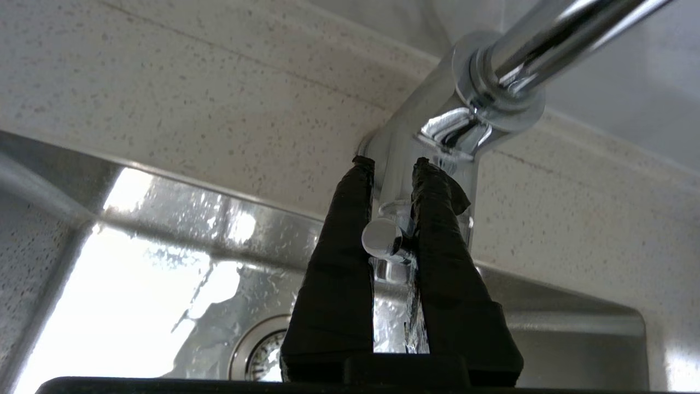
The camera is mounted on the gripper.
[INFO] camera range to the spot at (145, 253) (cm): 35
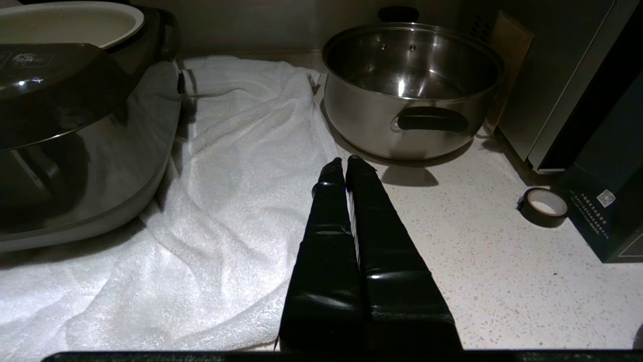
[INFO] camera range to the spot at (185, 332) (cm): 29
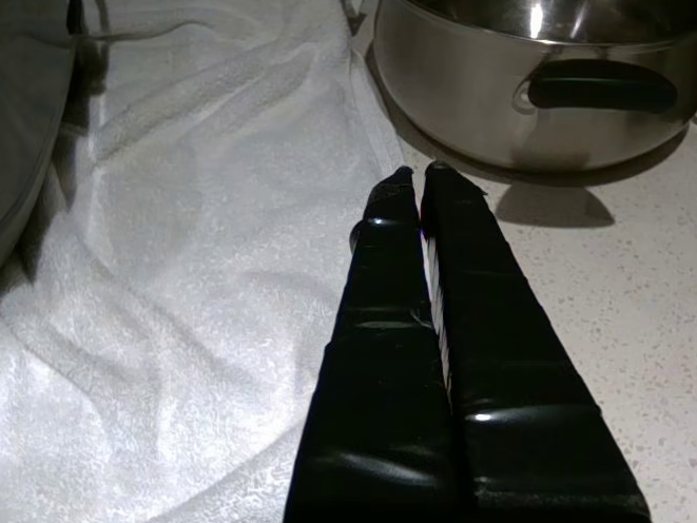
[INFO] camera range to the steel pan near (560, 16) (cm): 53
